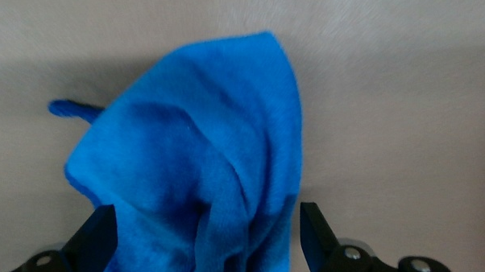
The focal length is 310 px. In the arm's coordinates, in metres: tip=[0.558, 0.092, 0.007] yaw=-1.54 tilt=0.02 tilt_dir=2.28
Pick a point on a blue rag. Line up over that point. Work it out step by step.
Blue rag: at (193, 154)
Spot straight below the gripper: (208, 209)
Error right in the image ≈ -0.005 m
Error up in the image ≈ 0.034 m
Image right, in the arm's axes = (cos(yaw), sin(yaw)) = (cos(-1.54), sin(-1.54)) = (0.031, -1.000)
Image up, in the arm's axes = (-sin(yaw), cos(yaw)) = (1.000, 0.031)
Move = error right × image right + error up × image up = -0.005 × (0.031, -1.000) + 0.034 × (1.000, 0.031) = (0.034, 0.006) m
New position = tip + move = (0.558, 0.092) + (0.034, 0.006) = (0.592, 0.098) m
Length of the move = √(0.034² + 0.006²) = 0.035 m
Lined up before the move (within 0.02 m)? 0.035 ≥ 0.02, so no
